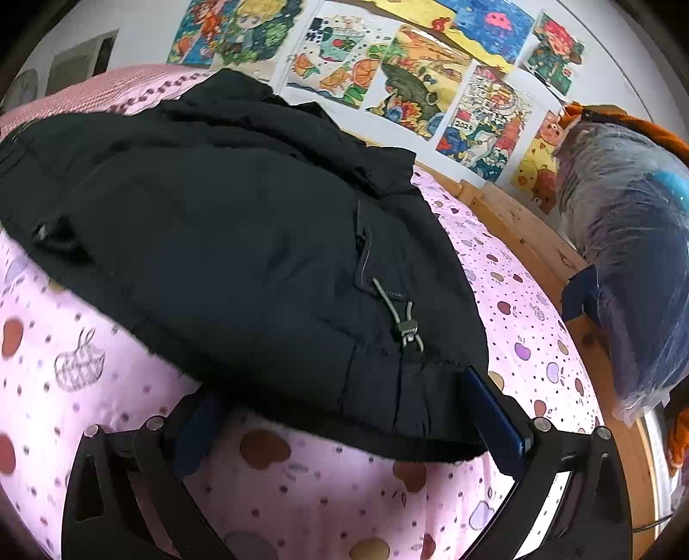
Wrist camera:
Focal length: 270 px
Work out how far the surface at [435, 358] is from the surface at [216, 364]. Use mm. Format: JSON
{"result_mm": 106}

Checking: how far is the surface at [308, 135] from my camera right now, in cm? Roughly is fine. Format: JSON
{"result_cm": 32}

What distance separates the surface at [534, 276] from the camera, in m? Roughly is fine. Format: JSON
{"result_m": 0.44}

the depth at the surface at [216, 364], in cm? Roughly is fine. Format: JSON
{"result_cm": 9}

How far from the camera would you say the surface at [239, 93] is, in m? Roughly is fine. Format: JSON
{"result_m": 0.39}

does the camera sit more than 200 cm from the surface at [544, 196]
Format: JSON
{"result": false}

